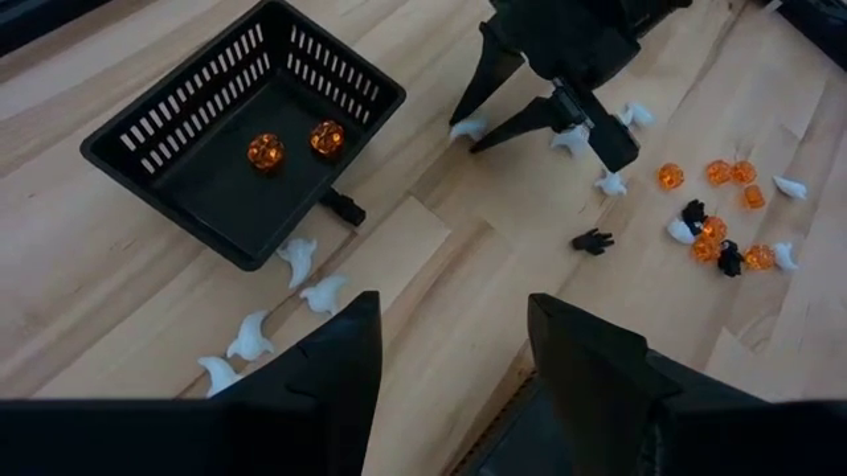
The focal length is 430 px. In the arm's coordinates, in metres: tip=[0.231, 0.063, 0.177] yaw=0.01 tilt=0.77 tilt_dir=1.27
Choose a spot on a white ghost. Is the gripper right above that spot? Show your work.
White ghost: pixel (298, 250)
Going straight down, the gripper lands at: (361, 374)
Error right in the image ≈ -0.047 m
Error up in the image ≈ 0.076 m
Image right, in the arm's axes = (cos(yaw), sin(yaw)) = (cos(0.01), sin(0.01)) = (1.000, 0.010)
Image up, in the arm's axes = (-sin(yaw), cos(yaw)) = (-0.010, 1.000)
Move = error right * image right + error up * image up = -0.047 * (1.000, 0.010) + 0.076 * (-0.010, 1.000) = (-0.048, 0.076) m
Target = tip + move = (0.231, 0.063) + (-0.048, 0.076) = (0.183, 0.139) m
Length of the move = sqrt((-0.048)^2 + 0.076^2) = 0.090 m
Lined up (within 0.02 m)? 0.090 >= 0.02, so no
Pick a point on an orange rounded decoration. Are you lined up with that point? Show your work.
Orange rounded decoration: pixel (327, 134)
Going straight down, the gripper lands at: (361, 374)
Error right in the image ≈ -0.036 m
Error up in the image ≈ 0.162 m
Image right, in the arm's axes = (cos(yaw), sin(yaw)) = (cos(0.01), sin(0.01)) = (1.000, 0.010)
Image up, in the arm's axes = (-sin(yaw), cos(yaw)) = (-0.010, 1.000)
Move = error right * image right + error up * image up = -0.036 * (1.000, 0.010) + 0.162 * (-0.010, 1.000) = (-0.038, 0.162) m
Target = tip + move = (0.231, 0.063) + (-0.038, 0.162) = (0.193, 0.225) m
Length of the move = sqrt((-0.038)^2 + 0.162^2) = 0.166 m
Lined up (within 0.02 m)? 0.166 >= 0.02, so no
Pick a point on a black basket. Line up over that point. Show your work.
Black basket: pixel (274, 78)
Going straight down, the gripper lands at: (361, 374)
Error right in the image ≈ -0.078 m
Error up in the image ≈ 0.209 m
Image right, in the arm's axes = (cos(yaw), sin(yaw)) = (cos(0.01), sin(0.01)) = (1.000, 0.010)
Image up, in the arm's axes = (-sin(yaw), cos(yaw)) = (-0.010, 1.000)
Move = error right * image right + error up * image up = -0.078 * (1.000, 0.010) + 0.209 * (-0.010, 1.000) = (-0.080, 0.208) m
Target = tip + move = (0.231, 0.063) + (-0.080, 0.208) = (0.151, 0.271) m
Length of the move = sqrt((-0.080)^2 + 0.208^2) = 0.223 m
Lined up before the move (within 0.02 m)? 0.223 >= 0.02, so no
